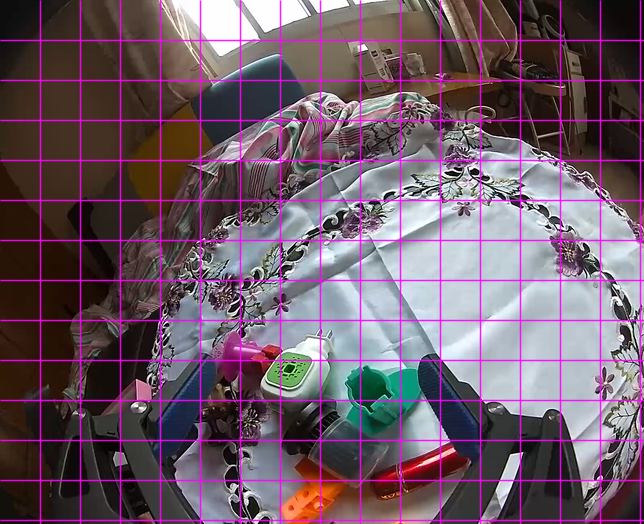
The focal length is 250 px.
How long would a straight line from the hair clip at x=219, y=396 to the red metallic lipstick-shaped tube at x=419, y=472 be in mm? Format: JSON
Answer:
{"value_mm": 229}
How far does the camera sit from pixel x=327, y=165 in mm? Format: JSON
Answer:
{"value_mm": 413}
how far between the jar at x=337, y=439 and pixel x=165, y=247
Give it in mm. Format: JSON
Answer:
{"value_mm": 731}
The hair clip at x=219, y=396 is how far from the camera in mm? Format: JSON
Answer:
{"value_mm": 256}
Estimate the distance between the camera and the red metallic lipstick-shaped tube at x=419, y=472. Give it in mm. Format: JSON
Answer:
{"value_mm": 119}
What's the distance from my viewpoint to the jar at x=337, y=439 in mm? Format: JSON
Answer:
{"value_mm": 144}
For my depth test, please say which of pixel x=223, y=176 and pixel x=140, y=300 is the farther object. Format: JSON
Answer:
{"value": "pixel x=140, y=300"}
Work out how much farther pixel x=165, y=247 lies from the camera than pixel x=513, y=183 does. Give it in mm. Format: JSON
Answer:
{"value_mm": 407}
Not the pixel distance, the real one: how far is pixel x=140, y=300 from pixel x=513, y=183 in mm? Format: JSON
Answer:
{"value_mm": 878}
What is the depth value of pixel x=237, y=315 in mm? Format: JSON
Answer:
{"value_mm": 329}
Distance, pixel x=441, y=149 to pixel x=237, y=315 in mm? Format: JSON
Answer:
{"value_mm": 426}
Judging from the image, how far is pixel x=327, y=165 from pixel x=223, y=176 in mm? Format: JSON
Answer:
{"value_mm": 252}
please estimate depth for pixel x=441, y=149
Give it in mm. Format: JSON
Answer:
{"value_mm": 343}
